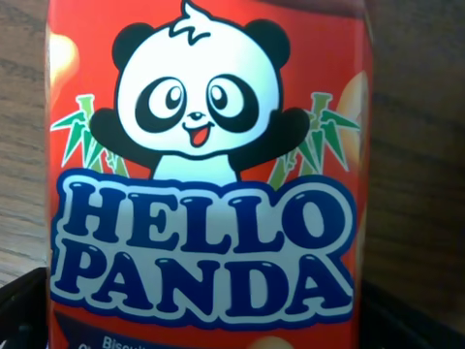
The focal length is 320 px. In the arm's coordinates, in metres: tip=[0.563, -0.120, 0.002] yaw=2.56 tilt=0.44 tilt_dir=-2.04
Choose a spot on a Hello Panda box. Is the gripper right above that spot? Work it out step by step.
Hello Panda box: at (208, 91)
Where the gripper would land: (187, 286)
Error right in the image ~ 0.006 m
Error up in the image ~ 0.052 m
Image right, in the arm's axes = (cos(yaw), sin(yaw)) = (cos(2.56), sin(2.56)) = (-0.836, 0.549)
Image up, in the arm's axes = (-sin(yaw), cos(yaw)) = (-0.549, -0.836)
Move = error right * image right + error up * image up = 0.006 * (-0.836, 0.549) + 0.052 * (-0.549, -0.836) = (-0.034, -0.040) m
Target = tip + move = (0.563, -0.120) + (-0.034, -0.040) = (0.529, -0.160) m
Length of the move = sqrt((-0.034)**2 + (-0.040)**2) = 0.052 m
Lined up (within 0.02 m)? 0.052 >= 0.02, so no
